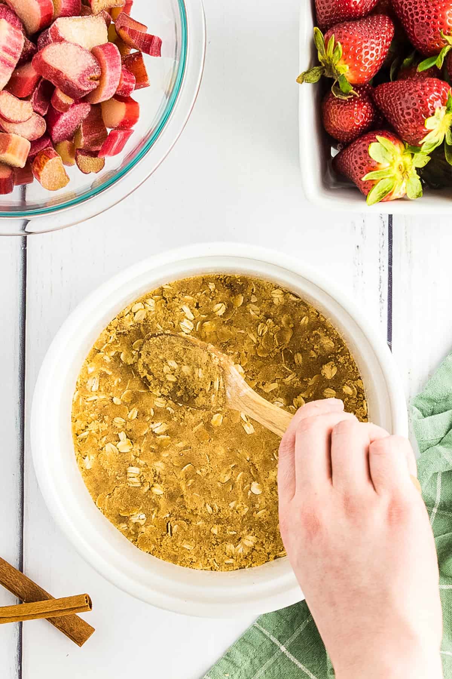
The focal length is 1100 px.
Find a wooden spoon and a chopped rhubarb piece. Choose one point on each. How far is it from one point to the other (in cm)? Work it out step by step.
Wooden spoon: pixel (228, 381), depth ≈ 64.3 cm
Chopped rhubarb piece: pixel (68, 68), depth ≈ 58.8 cm
Difference across the image ≈ 19.1 cm
Depth difference = 64.3 - 58.8 = 5.5 cm
Total distance = √(difference across the image² + depth difference²) = √(19.1² + 5.5²) = 19.9 cm
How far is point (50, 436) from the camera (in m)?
0.637
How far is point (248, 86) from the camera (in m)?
0.675
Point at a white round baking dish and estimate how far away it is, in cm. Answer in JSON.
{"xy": [69, 476], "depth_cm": 65.0}
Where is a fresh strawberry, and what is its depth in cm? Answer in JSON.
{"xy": [381, 167], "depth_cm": 60.6}
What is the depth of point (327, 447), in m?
0.556
